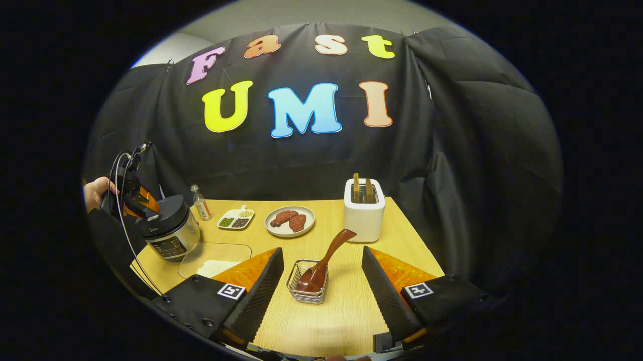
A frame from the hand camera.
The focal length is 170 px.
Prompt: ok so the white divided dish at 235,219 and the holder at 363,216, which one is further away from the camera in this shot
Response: white divided dish

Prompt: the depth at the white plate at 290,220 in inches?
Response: 23.4

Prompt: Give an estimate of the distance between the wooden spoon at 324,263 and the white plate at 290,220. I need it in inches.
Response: 13.3

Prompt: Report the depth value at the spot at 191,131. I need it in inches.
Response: 25.8

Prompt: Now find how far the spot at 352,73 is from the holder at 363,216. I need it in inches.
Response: 31.6

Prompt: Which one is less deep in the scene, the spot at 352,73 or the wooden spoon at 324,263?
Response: wooden spoon at 324,263

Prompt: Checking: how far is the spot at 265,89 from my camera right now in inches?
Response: 25.3

